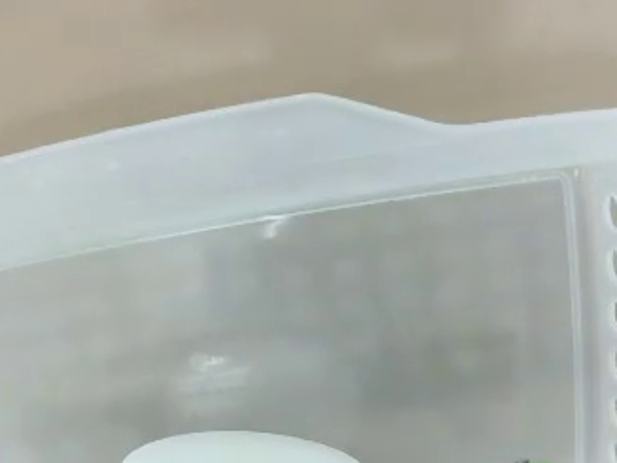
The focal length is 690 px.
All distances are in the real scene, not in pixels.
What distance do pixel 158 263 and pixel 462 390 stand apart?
0.259ft

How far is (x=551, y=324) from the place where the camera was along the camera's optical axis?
0.517 feet

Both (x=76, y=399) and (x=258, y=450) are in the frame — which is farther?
(x=76, y=399)

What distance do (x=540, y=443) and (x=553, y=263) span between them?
46mm

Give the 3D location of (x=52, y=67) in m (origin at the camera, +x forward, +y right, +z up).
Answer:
(0.158, -0.061, 0.042)

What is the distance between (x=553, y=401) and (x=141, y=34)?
13.3 cm

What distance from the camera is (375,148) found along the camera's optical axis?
0.263 feet

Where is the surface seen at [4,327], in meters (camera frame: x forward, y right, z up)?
(0.165, -0.078, -0.023)

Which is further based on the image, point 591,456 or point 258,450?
point 591,456

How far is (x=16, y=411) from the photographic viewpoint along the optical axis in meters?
0.167

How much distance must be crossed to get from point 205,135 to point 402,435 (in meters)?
0.109

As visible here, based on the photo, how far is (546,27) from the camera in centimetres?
14.7

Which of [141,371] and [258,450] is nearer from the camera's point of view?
[258,450]

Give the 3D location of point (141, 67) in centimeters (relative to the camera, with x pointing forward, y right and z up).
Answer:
(15.6, -3.9, 3.9)

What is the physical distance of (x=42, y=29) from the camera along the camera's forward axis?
0.157 meters

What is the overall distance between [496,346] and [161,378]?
0.267 ft

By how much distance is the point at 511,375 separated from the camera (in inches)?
6.28

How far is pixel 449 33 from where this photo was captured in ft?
0.488

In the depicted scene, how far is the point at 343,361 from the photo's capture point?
0.161 metres

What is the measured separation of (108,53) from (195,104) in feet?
0.083

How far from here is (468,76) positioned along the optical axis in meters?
0.149
